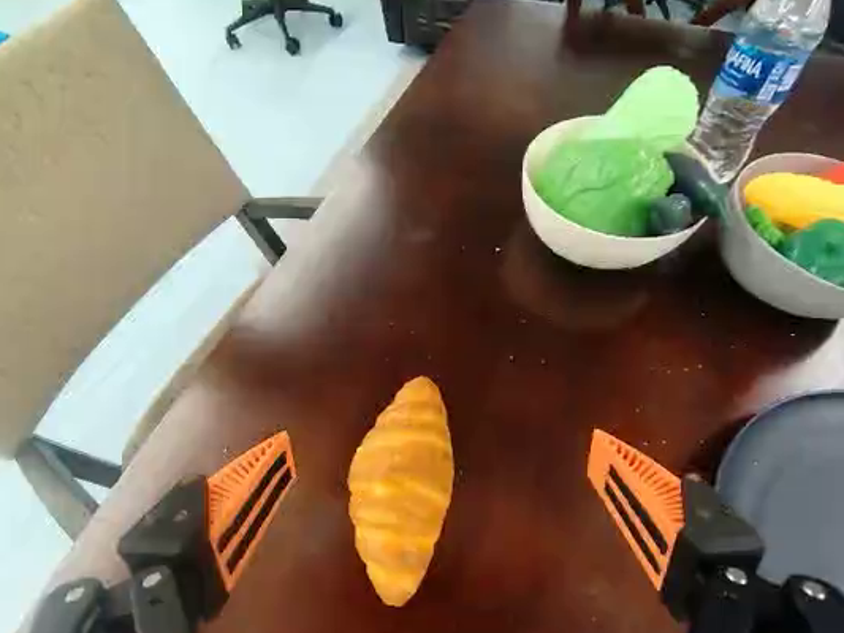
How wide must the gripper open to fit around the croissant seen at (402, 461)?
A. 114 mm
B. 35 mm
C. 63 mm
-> C. 63 mm
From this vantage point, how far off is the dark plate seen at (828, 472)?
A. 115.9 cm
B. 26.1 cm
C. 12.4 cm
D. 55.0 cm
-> B. 26.1 cm
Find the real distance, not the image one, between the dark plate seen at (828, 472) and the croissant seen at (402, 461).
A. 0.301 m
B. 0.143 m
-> A. 0.301 m
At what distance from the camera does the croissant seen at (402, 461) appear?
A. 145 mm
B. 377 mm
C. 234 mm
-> C. 234 mm
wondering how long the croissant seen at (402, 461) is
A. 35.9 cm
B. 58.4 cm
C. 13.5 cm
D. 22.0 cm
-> C. 13.5 cm
